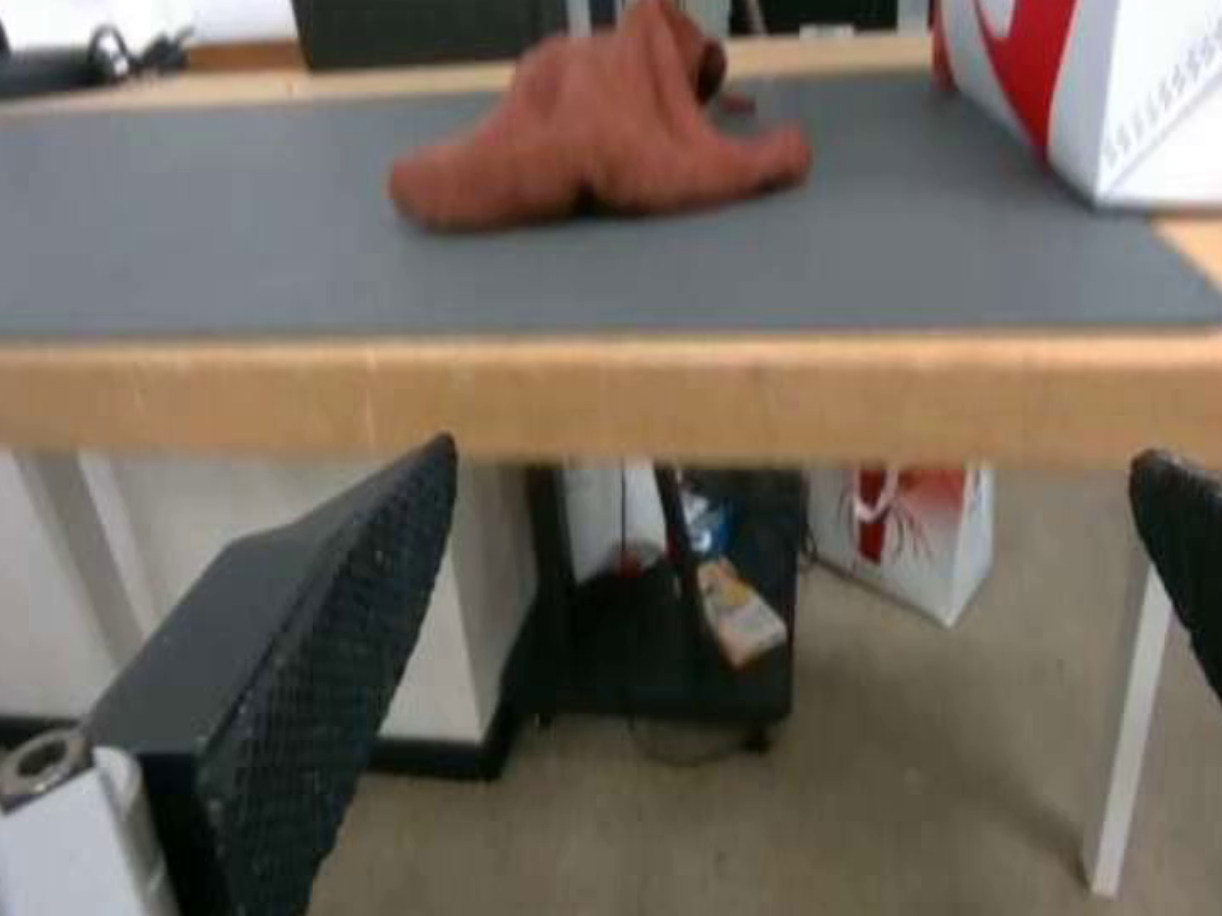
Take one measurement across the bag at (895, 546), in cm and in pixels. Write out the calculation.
Real size ≈ 32.3 cm
Edges: (813, 546), (991, 546)
Size in the image = 991 - 813 = 178 px
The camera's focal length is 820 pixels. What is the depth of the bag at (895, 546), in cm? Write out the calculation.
Distance from the camera = focal length × real size / size in the image = 820 × 32.3 / 178 = 148.8 cm
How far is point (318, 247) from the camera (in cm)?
29.1
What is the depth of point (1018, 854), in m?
1.079
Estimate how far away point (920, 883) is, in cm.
105.1
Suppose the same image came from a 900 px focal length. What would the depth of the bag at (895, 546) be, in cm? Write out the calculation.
Distance from the camera = focal length × real size / size in the image = 900 × 32.3 / 178 = 163.3 cm
